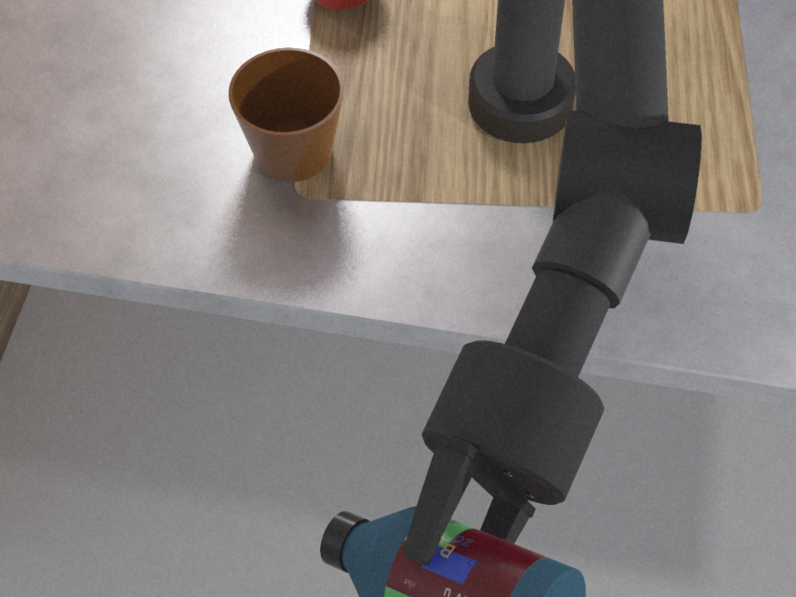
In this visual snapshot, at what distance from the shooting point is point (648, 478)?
1.738 meters

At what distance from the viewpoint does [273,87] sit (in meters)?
1.074

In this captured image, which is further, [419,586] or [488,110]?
[488,110]

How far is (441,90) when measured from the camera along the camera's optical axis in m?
1.127

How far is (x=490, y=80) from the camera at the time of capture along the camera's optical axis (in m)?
1.086

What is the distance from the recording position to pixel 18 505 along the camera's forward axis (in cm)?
172.4

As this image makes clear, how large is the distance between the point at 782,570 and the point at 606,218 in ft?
3.612

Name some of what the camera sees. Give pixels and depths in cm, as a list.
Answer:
- bottle [449,566]: 64.5 cm

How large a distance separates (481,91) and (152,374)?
892 millimetres

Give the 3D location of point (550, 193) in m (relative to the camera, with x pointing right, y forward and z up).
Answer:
(0.123, 1.068, 0.084)

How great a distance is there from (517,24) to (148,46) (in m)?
0.344

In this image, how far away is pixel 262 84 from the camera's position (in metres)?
1.067

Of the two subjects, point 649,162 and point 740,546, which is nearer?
point 649,162

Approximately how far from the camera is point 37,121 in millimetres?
1113

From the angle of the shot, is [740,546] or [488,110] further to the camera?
[740,546]

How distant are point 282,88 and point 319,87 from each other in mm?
32

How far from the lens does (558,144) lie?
3.591 ft

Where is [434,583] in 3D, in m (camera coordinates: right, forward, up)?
(0.017, 0.644, -0.138)
